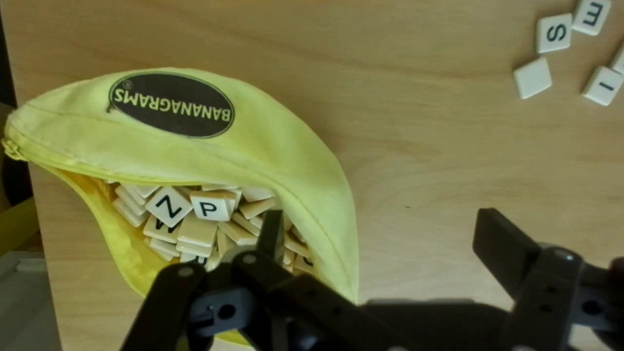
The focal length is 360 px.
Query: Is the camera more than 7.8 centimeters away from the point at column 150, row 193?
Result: yes
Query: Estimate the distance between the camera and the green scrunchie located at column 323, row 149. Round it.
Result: not in the image
